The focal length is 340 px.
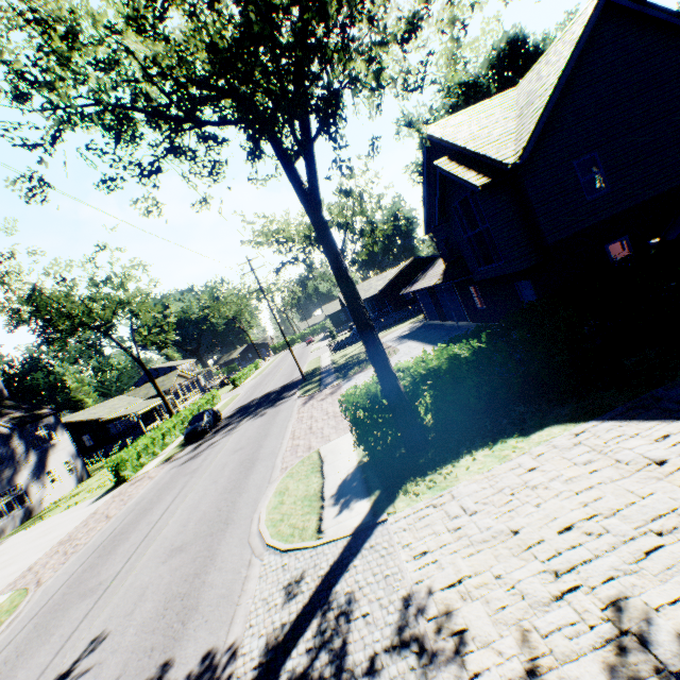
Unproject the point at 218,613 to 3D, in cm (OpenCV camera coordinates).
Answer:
(-251, 565, 702)

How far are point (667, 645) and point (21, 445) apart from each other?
38439mm

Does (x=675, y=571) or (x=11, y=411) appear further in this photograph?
(x=11, y=411)

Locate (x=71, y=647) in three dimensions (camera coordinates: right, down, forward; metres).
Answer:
(-6.40, 7.34, 8.12)

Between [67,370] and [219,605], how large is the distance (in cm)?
8513

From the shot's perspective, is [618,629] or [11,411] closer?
[618,629]

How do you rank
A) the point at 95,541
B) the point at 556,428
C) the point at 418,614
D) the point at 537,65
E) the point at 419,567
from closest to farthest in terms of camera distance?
1. the point at 418,614
2. the point at 419,567
3. the point at 556,428
4. the point at 95,541
5. the point at 537,65

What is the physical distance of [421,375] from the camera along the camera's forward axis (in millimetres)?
10016

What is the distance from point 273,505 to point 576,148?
17.1m

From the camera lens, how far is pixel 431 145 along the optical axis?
18391mm

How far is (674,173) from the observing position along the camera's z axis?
1355 cm

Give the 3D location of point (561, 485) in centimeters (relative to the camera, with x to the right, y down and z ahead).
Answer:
(412, 270, 632)

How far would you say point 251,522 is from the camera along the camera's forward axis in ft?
33.4

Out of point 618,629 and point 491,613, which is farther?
point 491,613

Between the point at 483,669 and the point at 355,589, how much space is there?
2.47 m

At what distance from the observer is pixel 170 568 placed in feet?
31.5

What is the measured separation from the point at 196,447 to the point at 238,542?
16369 millimetres

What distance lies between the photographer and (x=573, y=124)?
13.2 meters

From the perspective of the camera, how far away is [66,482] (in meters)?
30.0

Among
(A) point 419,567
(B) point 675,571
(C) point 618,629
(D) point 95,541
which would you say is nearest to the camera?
(C) point 618,629

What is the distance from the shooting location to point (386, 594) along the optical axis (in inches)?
225

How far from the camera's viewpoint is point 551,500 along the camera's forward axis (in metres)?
6.07

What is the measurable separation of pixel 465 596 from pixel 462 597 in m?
0.05
